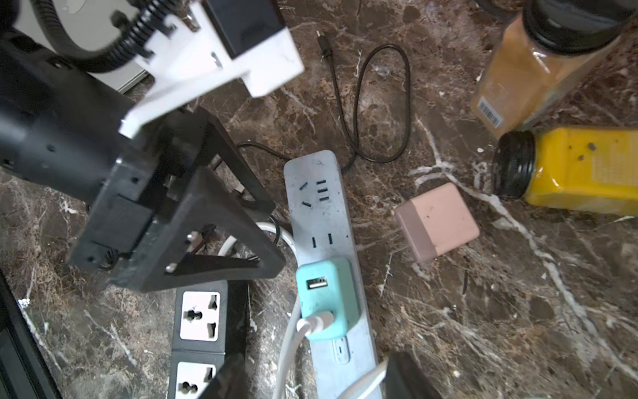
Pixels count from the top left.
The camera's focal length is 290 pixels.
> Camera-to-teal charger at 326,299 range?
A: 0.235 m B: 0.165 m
B
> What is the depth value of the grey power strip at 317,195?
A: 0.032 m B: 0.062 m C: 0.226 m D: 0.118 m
C
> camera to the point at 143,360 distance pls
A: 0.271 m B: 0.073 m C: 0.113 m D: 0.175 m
A
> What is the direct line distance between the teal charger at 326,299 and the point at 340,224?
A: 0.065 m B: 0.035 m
A
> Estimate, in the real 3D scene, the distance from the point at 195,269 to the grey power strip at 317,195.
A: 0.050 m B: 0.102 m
B
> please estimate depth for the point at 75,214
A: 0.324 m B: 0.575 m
A
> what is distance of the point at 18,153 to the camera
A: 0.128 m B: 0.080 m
A
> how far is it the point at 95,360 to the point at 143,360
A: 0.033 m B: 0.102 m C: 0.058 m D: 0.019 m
C
